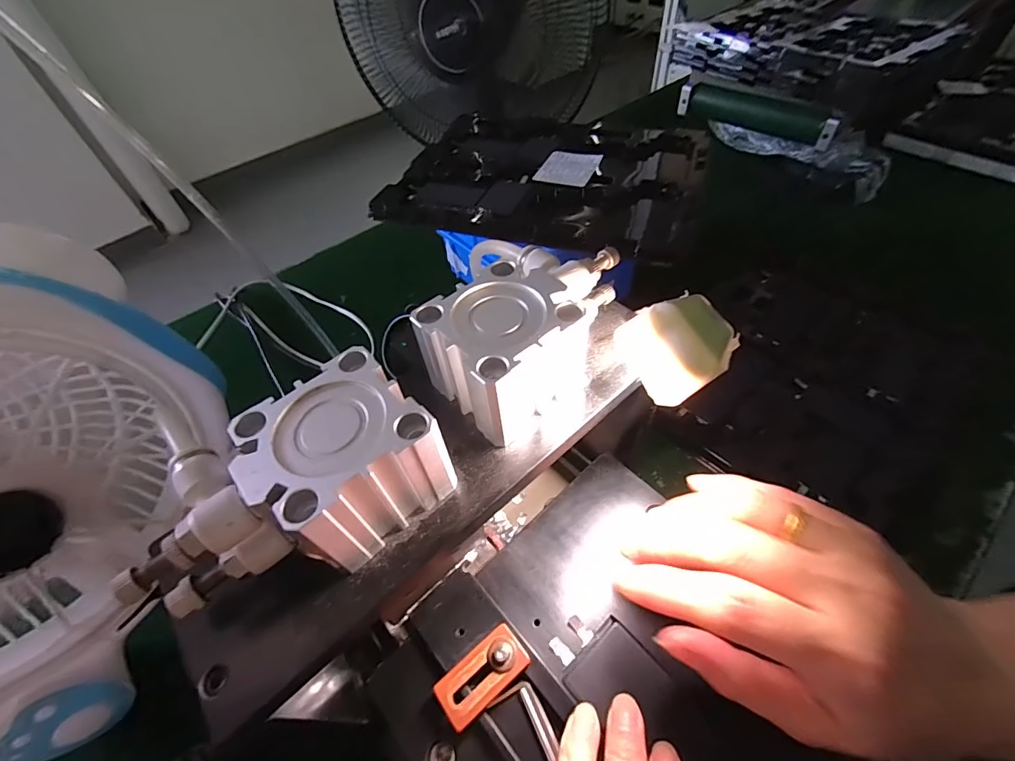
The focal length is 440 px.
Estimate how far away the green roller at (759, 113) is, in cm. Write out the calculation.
Edges: (681, 92), (838, 132)
Actual size ≈ 22.9 cm
Size in the image = √((838 − 681)² + (132 − 92)²) = 162 px
Depth = focal length × actual size / size in the image = 440 × 22.9 / 162 = 62.2 cm
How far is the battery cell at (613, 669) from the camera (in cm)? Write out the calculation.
Edges: (582, 651), (660, 730)
Actual size ≈ 4.9 cm
Size in the image = √((660 − 582)² + (730 − 651)²) = 111 px
Depth = focal length × actual size / size in the image = 440 × 4.9 / 111 = 19.4 cm
